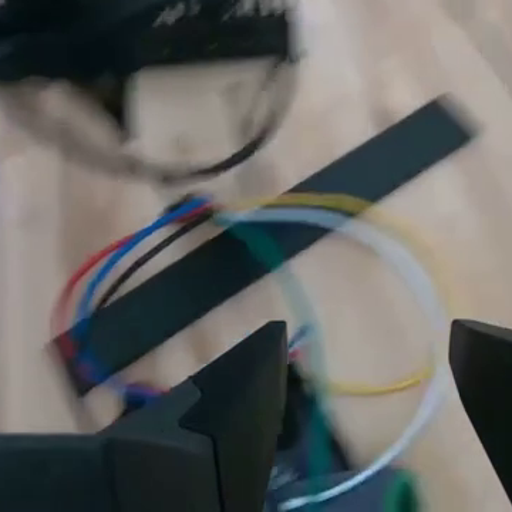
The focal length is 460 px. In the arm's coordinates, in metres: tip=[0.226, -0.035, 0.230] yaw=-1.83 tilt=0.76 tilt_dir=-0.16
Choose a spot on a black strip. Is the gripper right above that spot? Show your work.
Black strip: at (216, 270)
Going straight down, the gripper lands at: (369, 412)
Offset right in the picture ≈ -0.120 m
Offset up in the picture ≈ 0.110 m
Picture right, in the arm's axes = (cos(yaw), sin(yaw)) = (cos(-1.83), sin(-1.83)) = (-0.256, -0.967)
Picture up, in the arm's axes = (-sin(yaw), cos(yaw)) = (0.967, -0.256)
Move = offset right · picture right + offset up · picture up = -0.120 · (-0.256, -0.967) + 0.110 · (0.967, -0.256) = (0.137, 0.088) m
Target = tip + move = (0.226, -0.035) + (0.137, 0.088) = (0.363, 0.053) m
Length of the move = √(0.137² + 0.088²) = 0.163 m
Lined up (within 0.02 m)? 0.163 ≥ 0.02, so no
